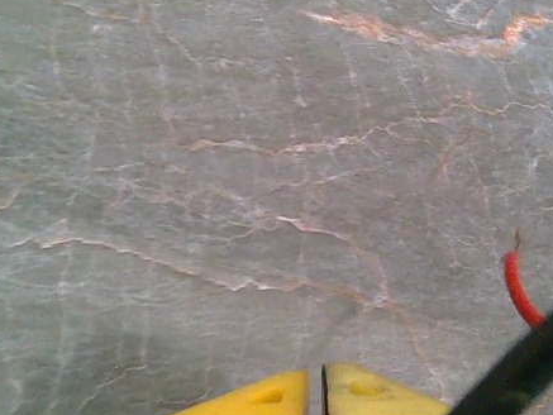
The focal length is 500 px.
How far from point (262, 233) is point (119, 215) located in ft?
0.131

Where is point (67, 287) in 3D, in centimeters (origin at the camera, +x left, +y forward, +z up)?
(5.2, 12.7, -2.0)

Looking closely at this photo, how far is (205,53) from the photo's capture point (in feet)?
0.525

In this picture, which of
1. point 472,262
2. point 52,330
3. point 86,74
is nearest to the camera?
point 52,330

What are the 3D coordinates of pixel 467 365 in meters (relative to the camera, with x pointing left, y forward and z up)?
(-0.061, 0.154, -0.050)

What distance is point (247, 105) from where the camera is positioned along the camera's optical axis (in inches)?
6.25

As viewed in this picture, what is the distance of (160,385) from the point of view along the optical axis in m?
0.127

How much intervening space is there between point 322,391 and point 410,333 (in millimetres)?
80

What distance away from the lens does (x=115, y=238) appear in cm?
13.4

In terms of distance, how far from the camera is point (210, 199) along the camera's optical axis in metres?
0.146

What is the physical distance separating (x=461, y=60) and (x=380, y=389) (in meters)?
0.157

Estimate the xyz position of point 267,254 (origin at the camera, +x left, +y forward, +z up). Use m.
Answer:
(0.002, 0.145, -0.014)

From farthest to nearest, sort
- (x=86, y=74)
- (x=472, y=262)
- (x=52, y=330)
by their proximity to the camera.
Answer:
1. (x=472, y=262)
2. (x=86, y=74)
3. (x=52, y=330)

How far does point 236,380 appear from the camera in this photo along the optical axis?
0.434 feet

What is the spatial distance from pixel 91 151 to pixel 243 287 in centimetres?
5.6

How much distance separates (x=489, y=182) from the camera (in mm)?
180

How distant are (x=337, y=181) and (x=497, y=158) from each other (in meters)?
0.070

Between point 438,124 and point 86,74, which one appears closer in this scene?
point 86,74

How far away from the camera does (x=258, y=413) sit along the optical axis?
0.073m

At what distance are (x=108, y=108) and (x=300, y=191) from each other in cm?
6.1

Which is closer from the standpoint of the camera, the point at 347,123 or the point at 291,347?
the point at 291,347

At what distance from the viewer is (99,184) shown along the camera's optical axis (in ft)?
0.451

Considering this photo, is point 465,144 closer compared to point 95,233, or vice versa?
point 95,233
